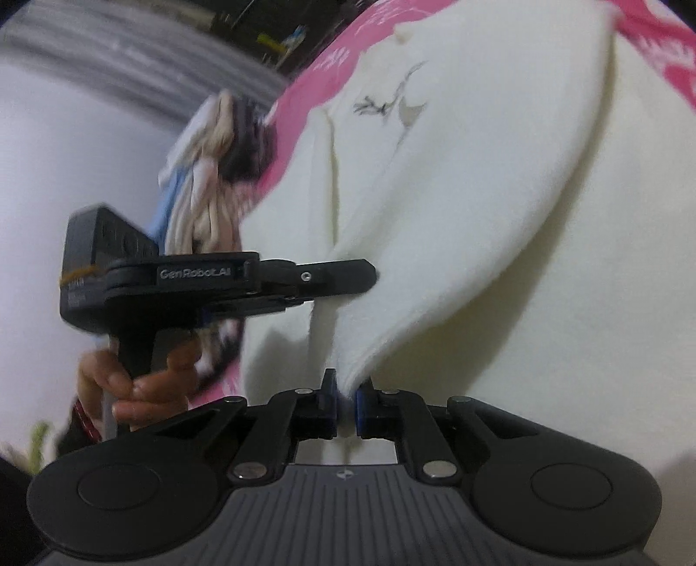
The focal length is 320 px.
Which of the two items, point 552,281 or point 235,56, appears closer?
point 552,281

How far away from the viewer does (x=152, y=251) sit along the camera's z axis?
0.217 meters

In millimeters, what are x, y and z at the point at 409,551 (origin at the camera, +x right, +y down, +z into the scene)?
(10, 39, 38)

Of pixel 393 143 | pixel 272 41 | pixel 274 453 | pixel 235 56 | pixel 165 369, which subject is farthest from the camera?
pixel 272 41

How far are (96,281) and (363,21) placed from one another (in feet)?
2.533

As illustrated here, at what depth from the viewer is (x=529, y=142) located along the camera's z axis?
0.401 feet

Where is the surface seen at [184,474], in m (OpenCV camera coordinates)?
(-0.032, 0.035, 0.052)

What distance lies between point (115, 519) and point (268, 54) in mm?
2441

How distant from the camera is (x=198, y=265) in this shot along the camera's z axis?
0.481 ft

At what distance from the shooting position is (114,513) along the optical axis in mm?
37

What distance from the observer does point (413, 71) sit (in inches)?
10.56

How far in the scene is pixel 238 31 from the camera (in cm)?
215.4

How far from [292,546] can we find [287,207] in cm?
33.9

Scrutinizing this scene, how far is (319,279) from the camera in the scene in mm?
163

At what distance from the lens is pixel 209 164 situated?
0.464 m

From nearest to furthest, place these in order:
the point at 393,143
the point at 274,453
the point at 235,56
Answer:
the point at 274,453 < the point at 393,143 < the point at 235,56

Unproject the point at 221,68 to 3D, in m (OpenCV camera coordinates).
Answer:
(-0.650, -1.193, 1.292)

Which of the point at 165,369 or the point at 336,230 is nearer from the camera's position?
the point at 165,369

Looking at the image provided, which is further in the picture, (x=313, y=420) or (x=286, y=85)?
(x=286, y=85)

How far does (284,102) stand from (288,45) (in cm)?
150.4

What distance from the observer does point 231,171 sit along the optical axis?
606 millimetres

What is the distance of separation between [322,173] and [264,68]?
1560 mm

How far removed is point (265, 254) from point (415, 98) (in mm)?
217
